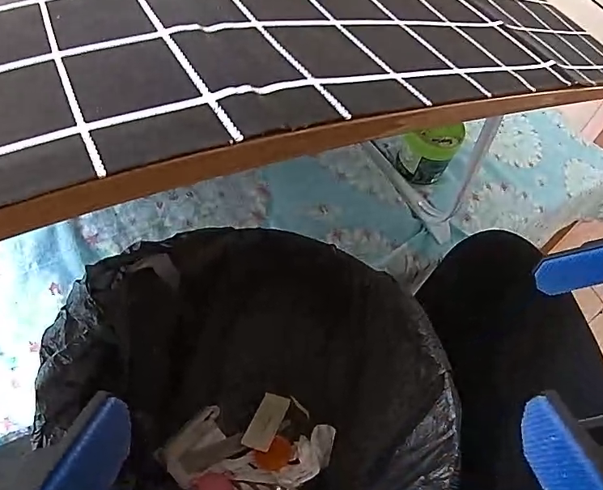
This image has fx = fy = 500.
From where the camera stands, is the spot at (474, 44) or the spot at (461, 131) closer? spot at (474, 44)
What distance separates the spot at (197, 16) from the camera in millimeters? Digits only. 212
For this photo, is the spot at (44, 285) or the spot at (244, 95) closer to the camera? spot at (244, 95)
The spot at (448, 30) further away than the spot at (317, 223)? (Y/N) N
